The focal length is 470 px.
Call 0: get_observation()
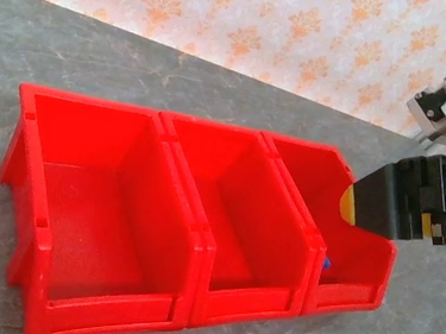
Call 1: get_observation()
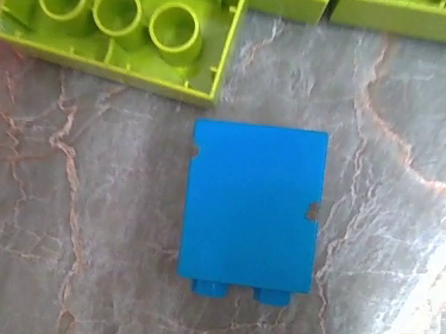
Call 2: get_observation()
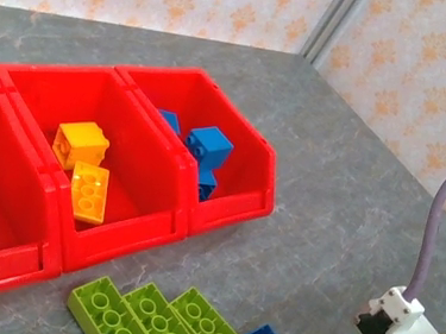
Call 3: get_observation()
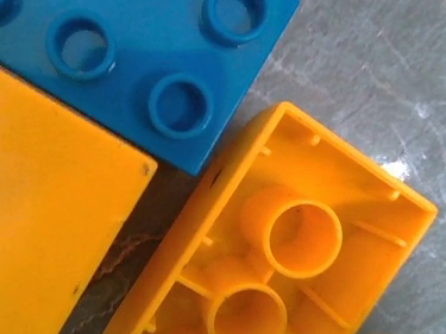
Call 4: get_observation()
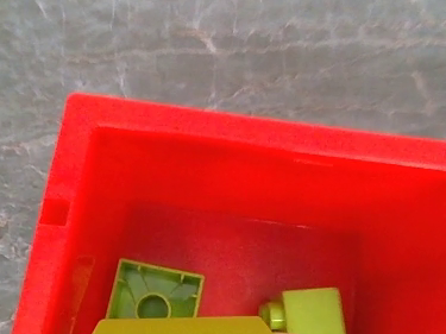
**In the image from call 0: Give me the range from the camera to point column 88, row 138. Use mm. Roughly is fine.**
The distance from the camera to point column 88, row 138 comes out to 394 millimeters.

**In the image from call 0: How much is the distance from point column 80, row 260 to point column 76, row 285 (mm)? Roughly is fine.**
Straight-line distance, point column 80, row 260 to point column 76, row 285: 22 millimeters.

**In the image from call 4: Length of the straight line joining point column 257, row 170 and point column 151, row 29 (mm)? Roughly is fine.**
distance from point column 257, row 170 to point column 151, row 29 is roughly 119 millimeters

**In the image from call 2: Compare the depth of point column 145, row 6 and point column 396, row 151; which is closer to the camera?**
Of point column 145, row 6 and point column 396, row 151, the camera is closer to point column 145, row 6.

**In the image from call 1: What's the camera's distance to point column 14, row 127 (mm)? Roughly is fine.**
Point column 14, row 127 lies at roughly 146 millimeters from the camera.

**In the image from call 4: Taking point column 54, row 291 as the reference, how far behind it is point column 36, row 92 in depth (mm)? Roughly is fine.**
Subtracting the depth of point column 54, row 291 from that of point column 36, row 92 gives 102 millimeters.

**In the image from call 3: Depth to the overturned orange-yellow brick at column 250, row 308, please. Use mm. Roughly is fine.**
By my estimate, the overturned orange-yellow brick at column 250, row 308 is 81 millimeters from the camera.

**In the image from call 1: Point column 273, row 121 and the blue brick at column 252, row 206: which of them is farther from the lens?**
Of the pair point column 273, row 121 and the blue brick at column 252, row 206, the one farther out is point column 273, row 121.

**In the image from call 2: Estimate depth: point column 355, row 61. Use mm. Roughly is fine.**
Point column 355, row 61 lies at roughly 951 millimeters from the camera.

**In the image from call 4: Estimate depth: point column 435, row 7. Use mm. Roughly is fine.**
The distance from the camera to point column 435, row 7 is 248 millimeters.

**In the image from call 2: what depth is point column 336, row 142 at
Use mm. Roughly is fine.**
Point column 336, row 142 sits 760 millimeters from the camera.

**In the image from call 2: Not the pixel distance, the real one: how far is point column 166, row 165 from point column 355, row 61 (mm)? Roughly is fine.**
Point column 355, row 61 lies at a distance from point column 166, row 165 of about 657 millimeters.

